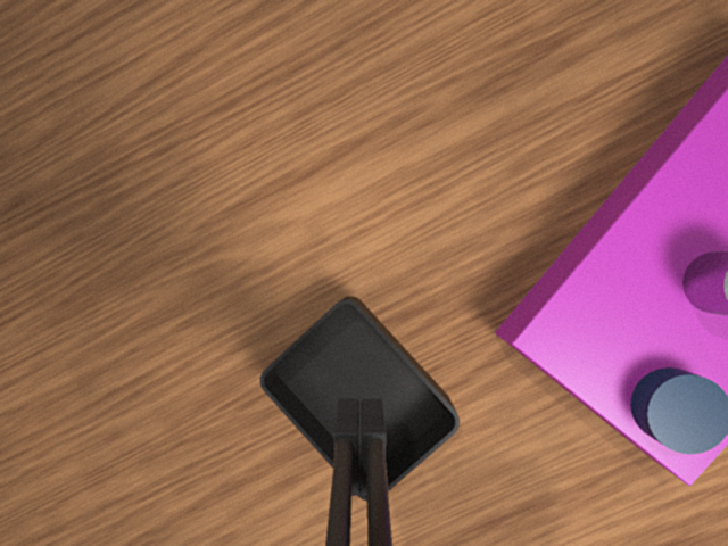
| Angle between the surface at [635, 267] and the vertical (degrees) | 90 deg |
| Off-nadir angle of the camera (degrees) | 4 deg |
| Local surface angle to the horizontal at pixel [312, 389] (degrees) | 0 deg |
